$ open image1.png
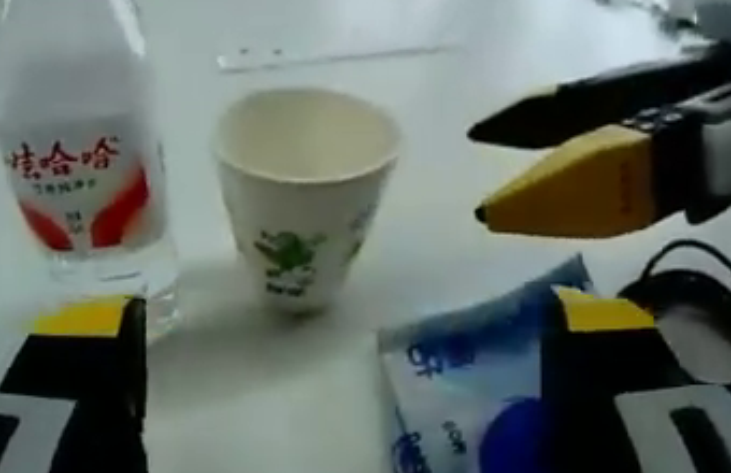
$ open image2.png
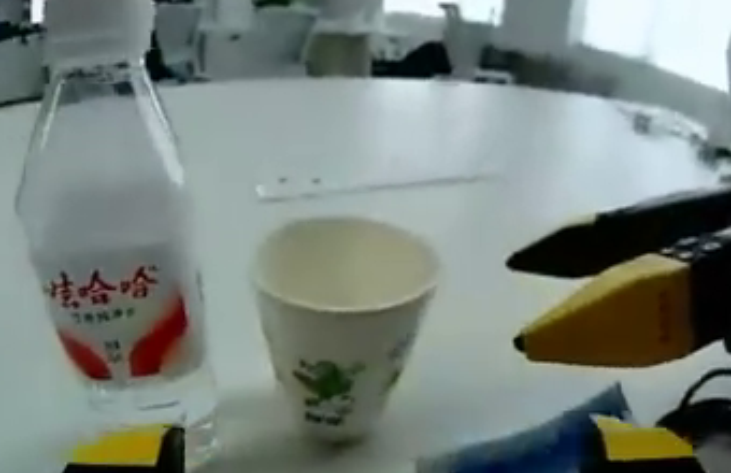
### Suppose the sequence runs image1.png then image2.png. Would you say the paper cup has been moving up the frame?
no

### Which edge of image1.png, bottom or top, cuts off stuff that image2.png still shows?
top

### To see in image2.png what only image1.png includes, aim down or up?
down

